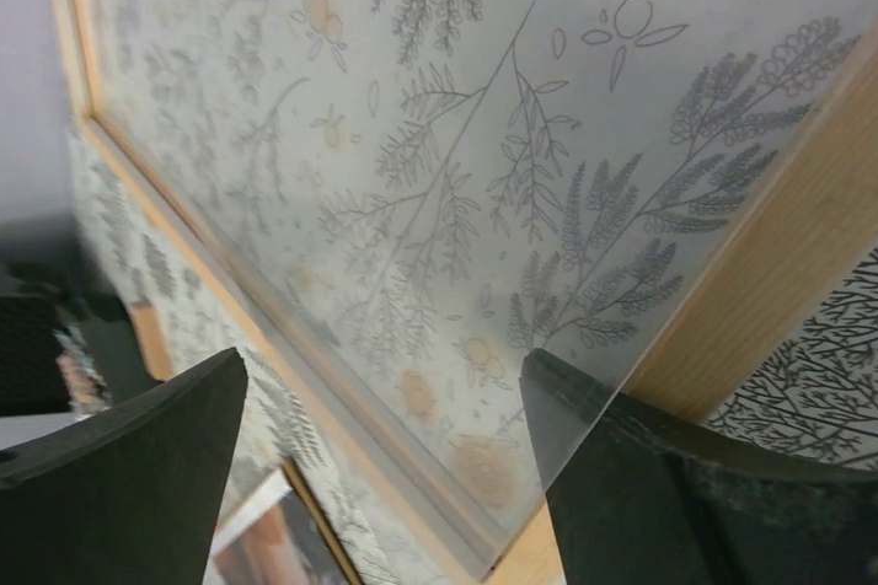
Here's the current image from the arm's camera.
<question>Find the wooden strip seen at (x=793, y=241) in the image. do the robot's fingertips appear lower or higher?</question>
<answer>lower</answer>
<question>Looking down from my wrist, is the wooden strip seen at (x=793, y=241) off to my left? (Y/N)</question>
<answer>N</answer>
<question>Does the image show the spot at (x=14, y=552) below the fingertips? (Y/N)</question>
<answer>Y</answer>
